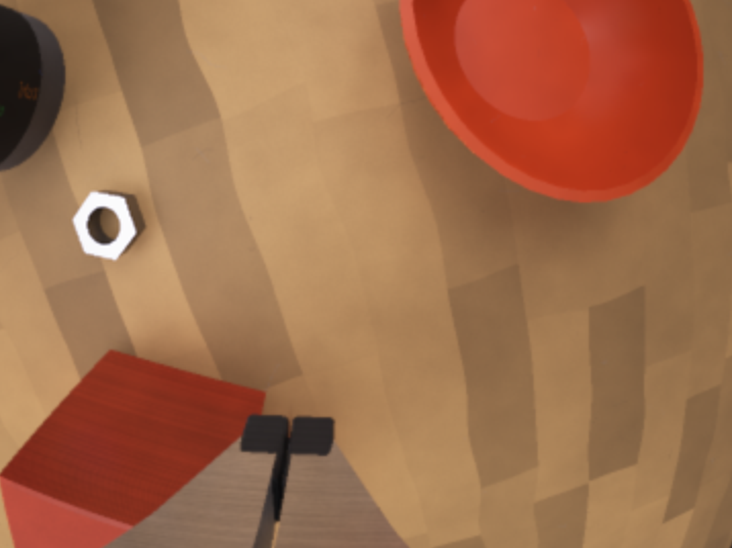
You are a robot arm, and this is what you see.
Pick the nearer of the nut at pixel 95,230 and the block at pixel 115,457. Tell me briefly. Closer: the block
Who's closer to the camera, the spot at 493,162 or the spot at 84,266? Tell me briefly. That's the spot at 493,162.
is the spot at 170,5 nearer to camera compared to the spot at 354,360 Yes.
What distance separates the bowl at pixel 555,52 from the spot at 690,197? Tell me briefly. Best guess: 8.1 centimeters.
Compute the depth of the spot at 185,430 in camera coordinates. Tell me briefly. 11.8 centimeters.
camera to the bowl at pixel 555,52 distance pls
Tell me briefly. The bowl at pixel 555,52 sits about 12.9 centimeters away.
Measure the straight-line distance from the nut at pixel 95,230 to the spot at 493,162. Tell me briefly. Roughly 12.0 centimeters.
